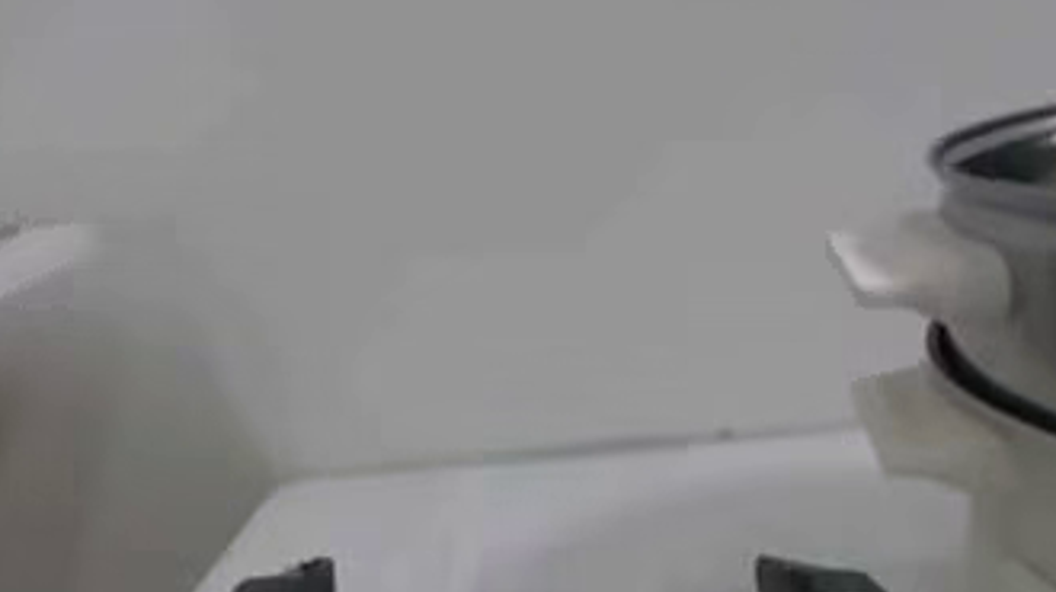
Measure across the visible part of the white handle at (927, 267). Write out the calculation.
Physical span ≈ 5.1 cm
Opposite edges: (840, 267), (1006, 267)
Span in pixels = 1006 - 840 = 166 px
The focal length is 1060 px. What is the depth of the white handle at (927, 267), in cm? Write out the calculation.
Distance from the camera = focal length * physical span / span in pixels = 1060 * 5.1 / 166 = 32.6 cm
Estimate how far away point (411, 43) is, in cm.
67.1
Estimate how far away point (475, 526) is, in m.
0.647
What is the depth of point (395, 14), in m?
0.667
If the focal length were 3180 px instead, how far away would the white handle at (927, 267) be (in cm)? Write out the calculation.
Distance from the camera = focal length * physical span / span in pixels = 3180 * 5.1 / 166 = 97.7 cm
